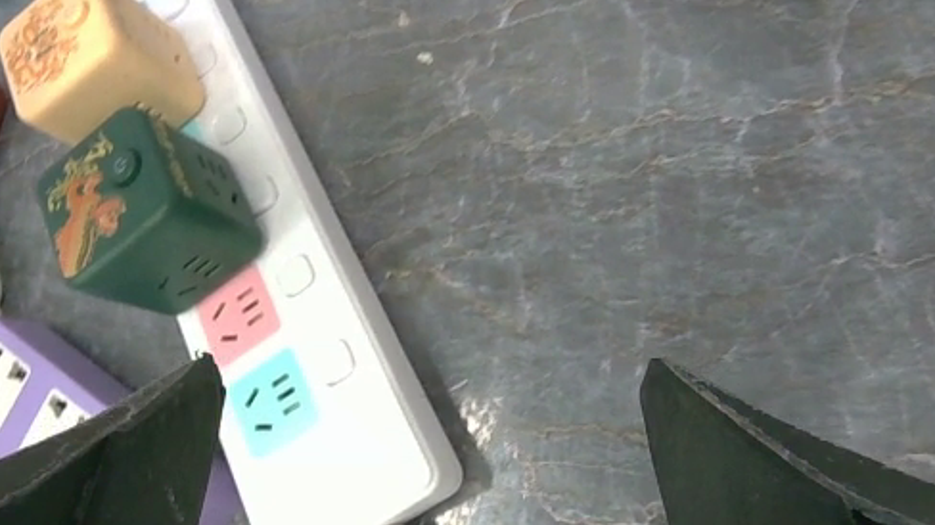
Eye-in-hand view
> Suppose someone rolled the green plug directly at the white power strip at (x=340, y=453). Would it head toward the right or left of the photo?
Right.
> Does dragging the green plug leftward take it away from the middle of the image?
Yes.
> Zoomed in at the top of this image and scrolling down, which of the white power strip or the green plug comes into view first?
The green plug.
